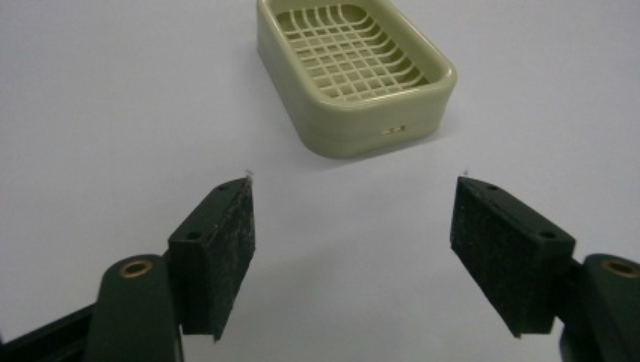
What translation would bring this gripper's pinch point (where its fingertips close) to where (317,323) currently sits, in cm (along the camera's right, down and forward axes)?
(-1.1, 4.6, 0.8)

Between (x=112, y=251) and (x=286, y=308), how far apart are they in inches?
2.90

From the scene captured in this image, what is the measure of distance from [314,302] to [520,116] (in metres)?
0.17

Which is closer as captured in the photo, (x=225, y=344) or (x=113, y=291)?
(x=113, y=291)

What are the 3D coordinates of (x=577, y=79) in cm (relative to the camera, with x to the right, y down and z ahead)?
(18.5, -7.2, 23.1)

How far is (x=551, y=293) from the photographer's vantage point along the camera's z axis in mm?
68

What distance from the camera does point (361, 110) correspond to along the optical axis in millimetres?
151

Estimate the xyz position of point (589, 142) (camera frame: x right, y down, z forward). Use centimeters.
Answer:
(16.1, -2.2, 19.2)

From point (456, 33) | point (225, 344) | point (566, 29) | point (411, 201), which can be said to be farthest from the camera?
point (566, 29)

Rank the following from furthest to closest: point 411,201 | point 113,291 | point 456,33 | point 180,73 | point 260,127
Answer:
point 456,33, point 180,73, point 260,127, point 411,201, point 113,291

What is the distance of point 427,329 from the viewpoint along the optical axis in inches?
4.80

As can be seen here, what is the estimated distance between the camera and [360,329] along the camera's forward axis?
0.394 ft

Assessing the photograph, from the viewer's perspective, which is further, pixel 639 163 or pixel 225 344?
pixel 639 163

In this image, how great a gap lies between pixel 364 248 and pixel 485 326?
5.4 cm

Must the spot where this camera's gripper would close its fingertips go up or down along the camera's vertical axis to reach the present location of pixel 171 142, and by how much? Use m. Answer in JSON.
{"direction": "up", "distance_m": 0.026}

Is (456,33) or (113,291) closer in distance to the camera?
(113,291)

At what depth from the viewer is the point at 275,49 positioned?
18.1 centimetres

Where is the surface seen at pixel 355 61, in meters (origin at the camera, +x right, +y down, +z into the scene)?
(0.022, -0.071, 0.194)

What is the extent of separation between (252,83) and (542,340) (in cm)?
18.9

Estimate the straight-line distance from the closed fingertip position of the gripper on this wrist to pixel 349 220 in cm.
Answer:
3.7

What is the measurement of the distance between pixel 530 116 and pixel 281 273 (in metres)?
0.18

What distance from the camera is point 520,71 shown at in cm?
23.2

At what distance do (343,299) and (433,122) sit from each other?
0.354 ft

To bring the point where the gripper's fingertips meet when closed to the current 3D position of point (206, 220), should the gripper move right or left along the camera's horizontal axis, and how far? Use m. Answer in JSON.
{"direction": "left", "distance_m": 0.036}

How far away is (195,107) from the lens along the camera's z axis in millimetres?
183

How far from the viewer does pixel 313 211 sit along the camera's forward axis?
14.9cm

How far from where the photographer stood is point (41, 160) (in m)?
0.15
